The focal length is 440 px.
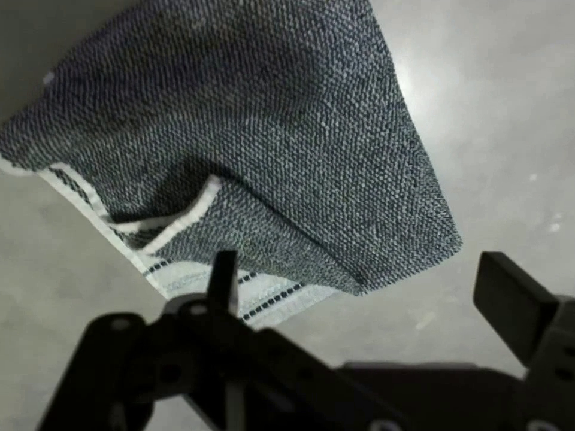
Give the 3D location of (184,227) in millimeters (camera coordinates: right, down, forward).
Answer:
(-64, 7, 271)

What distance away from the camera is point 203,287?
354mm

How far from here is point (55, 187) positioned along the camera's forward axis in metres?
0.30

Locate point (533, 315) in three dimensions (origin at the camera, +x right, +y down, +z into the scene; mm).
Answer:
(71, 29, 128)

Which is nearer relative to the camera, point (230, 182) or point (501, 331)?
point (501, 331)

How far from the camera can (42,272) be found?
1.108 feet

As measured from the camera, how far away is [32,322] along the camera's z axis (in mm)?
359

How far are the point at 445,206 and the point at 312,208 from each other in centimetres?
9.7

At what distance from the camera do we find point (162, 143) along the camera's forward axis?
0.893 feet

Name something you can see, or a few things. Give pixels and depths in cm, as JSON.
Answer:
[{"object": "towel", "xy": [289, 131], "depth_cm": 27.9}]

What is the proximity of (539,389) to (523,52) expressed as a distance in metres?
0.28

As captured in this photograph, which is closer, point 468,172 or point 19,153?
point 19,153

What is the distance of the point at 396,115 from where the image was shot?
0.935 ft

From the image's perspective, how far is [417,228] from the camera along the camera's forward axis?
1.021 feet

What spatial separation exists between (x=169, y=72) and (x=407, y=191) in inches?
6.70

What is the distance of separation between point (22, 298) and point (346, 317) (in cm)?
26.9

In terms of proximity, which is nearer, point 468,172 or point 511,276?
point 511,276

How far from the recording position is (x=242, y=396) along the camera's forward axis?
9.6cm
